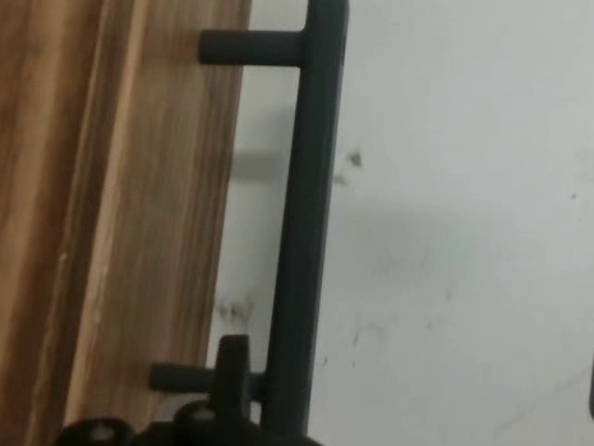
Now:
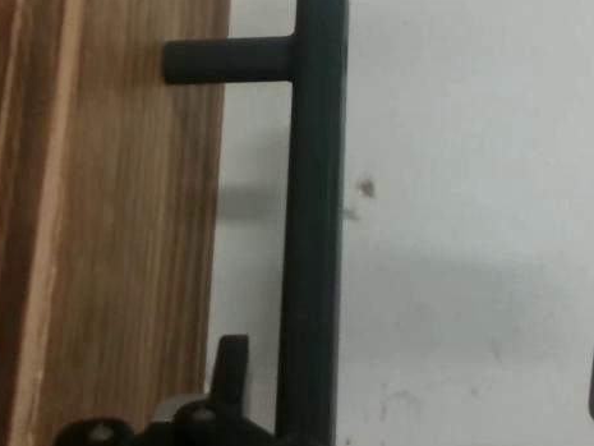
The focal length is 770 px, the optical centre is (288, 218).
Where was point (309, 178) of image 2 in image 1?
[309, 143]
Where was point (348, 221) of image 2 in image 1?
[337, 186]
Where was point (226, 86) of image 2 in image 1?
[245, 67]
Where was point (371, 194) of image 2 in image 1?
[358, 164]
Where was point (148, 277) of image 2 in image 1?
[178, 214]
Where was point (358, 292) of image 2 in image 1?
[342, 243]
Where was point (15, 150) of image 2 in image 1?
[98, 105]
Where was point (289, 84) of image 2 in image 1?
[297, 69]
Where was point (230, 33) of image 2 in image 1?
[250, 23]
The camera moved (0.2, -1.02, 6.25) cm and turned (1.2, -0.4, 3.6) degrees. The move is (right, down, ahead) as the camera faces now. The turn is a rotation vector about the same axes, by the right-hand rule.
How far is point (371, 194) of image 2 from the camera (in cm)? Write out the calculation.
Same point in image 1: (358, 164)
Lens distortion: small
Without the rotation = (358, 164) rotated by (-1.2, 0.4, -3.6) degrees = (360, 176)
Parallax in y = 176 - 194 = -18 px
Pixels from centre = 176 - 218 = -42 px
Depth = (focal length * move down - pixels from centre * move ahead) / parallax = (770 * (-1.02) - (-42) * 6.25) / (-18) = (-785.4 - (-262.5)) / (-18) = -522.9 / (-18) = 29.0 cm
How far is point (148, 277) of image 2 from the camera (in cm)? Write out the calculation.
Same point in image 1: (178, 214)
Lens distortion: small
Without the rotation = (178, 214) rotated by (-1.2, 0.4, -3.6) degrees = (184, 237)
Parallax in y = 237 - 277 = -40 px
Pixels from centre = 237 - 218 = 19 px
Depth = (focal length * move down - pixels from centre * move ahead) / parallax = (770 * (-1.02) - 19 * 6.25) / (-40) = (-785.4 - 118.75) / (-40) = -904.15 / (-40) = 22.6 cm
